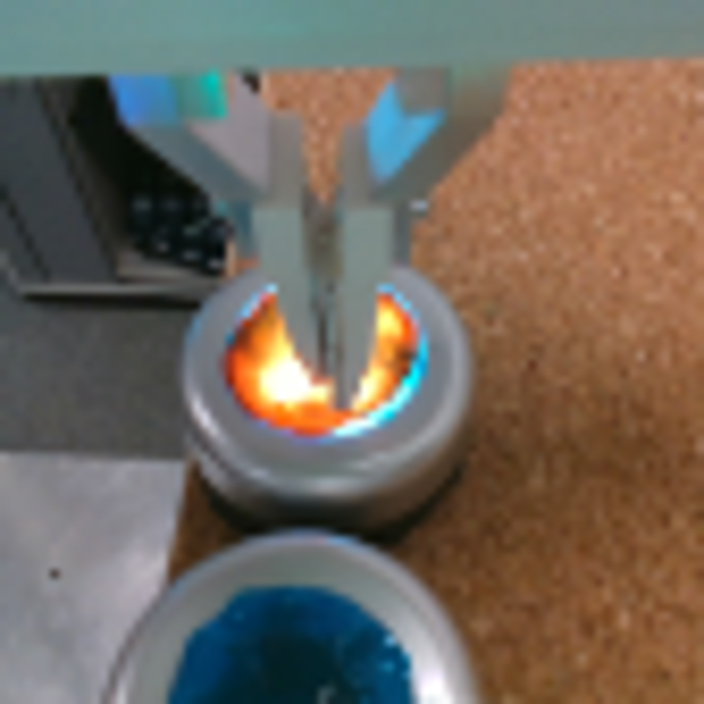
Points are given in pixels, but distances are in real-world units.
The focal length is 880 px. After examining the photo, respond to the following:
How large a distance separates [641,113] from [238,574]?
0.207 meters

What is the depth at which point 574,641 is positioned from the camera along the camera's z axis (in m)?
0.196

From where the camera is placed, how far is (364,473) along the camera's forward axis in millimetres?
181

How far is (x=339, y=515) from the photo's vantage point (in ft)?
0.612

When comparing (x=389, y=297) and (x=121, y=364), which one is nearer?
(x=389, y=297)

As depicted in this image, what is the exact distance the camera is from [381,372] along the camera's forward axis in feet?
0.617

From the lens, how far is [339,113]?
0.965ft

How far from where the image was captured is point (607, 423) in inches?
8.89

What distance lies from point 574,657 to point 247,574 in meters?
0.077

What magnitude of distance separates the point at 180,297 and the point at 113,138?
30.6 cm

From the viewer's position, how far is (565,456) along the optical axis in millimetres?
221

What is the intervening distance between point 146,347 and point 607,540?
150.8 centimetres

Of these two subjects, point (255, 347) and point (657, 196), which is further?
point (657, 196)

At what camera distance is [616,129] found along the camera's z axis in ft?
0.938

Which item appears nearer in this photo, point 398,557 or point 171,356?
point 398,557

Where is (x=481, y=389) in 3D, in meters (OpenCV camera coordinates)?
(0.032, 0.010, 0.233)

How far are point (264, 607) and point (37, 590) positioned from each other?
1.716 feet

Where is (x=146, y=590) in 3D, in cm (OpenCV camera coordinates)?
(-14.9, 16.7, 62.0)

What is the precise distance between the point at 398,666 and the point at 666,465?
99 millimetres

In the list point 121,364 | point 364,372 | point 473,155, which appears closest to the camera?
point 364,372

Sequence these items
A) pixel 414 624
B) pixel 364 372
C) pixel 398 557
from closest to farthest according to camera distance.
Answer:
pixel 414 624 < pixel 364 372 < pixel 398 557

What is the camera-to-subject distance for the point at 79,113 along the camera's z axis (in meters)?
1.452

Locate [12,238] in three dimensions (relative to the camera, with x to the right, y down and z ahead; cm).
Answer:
(-61.1, -20.2, 156.2)
